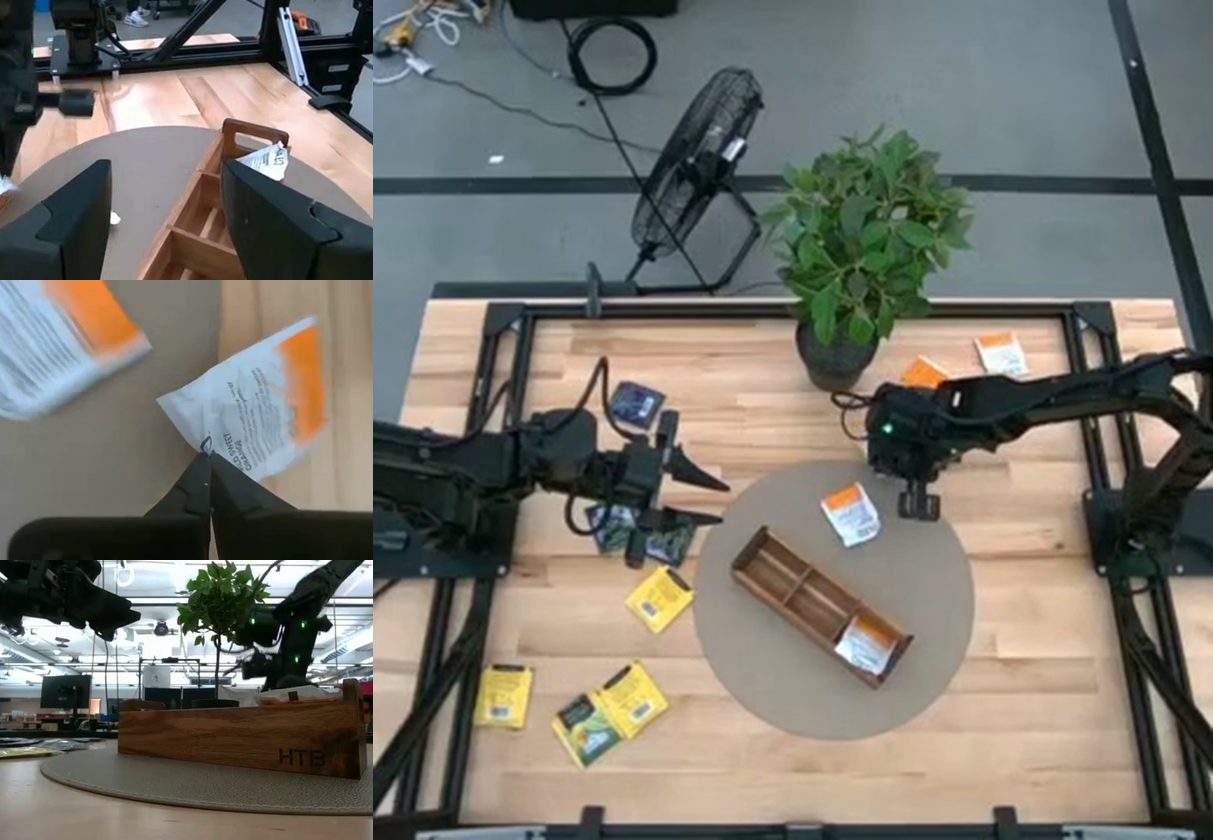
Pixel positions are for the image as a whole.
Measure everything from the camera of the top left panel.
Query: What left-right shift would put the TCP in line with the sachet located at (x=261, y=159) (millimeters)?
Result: 106 right
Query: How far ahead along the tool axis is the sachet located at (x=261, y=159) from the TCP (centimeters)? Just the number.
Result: 19.4
